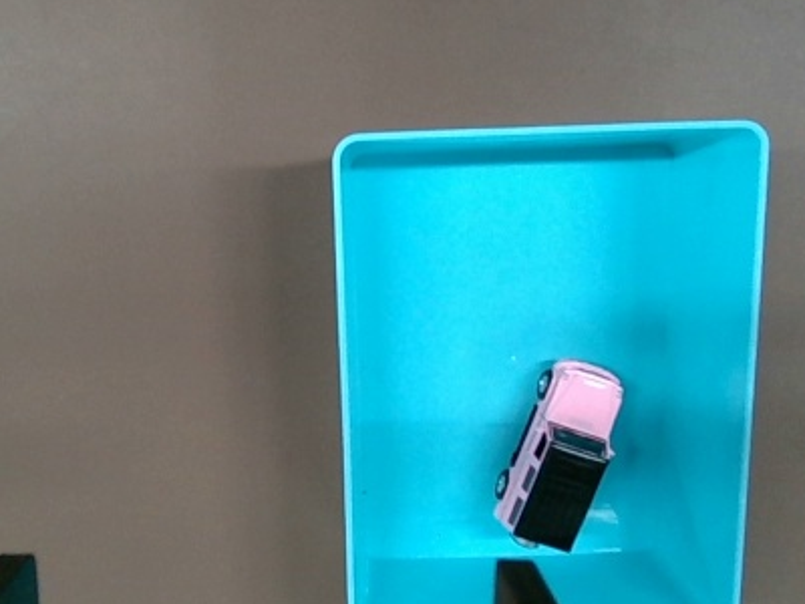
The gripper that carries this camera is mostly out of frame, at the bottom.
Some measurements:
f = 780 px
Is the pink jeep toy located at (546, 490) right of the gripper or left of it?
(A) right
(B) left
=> (A) right
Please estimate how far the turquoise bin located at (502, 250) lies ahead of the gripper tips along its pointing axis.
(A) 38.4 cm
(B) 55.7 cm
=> (A) 38.4 cm
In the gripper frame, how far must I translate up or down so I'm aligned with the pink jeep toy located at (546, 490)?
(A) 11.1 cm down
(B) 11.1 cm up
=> (A) 11.1 cm down
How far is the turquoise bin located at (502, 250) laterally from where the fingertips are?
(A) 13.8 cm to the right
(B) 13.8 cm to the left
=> (A) 13.8 cm to the right
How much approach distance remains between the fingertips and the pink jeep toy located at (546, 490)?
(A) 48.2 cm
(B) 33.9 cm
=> (B) 33.9 cm
